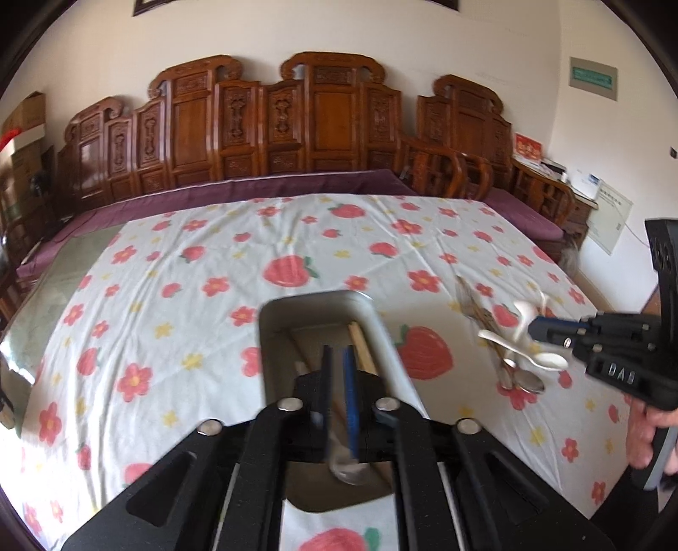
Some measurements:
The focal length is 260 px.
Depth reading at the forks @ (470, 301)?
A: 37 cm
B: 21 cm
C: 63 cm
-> A
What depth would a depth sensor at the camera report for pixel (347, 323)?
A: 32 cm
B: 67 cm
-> A
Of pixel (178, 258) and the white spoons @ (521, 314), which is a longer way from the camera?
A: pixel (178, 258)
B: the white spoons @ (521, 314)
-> A
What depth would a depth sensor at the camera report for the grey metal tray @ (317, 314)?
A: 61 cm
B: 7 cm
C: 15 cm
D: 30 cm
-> D
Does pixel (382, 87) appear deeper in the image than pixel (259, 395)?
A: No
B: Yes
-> B
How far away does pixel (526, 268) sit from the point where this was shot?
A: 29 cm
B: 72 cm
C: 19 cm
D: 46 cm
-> D
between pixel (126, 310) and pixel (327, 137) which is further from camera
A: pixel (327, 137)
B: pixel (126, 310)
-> A
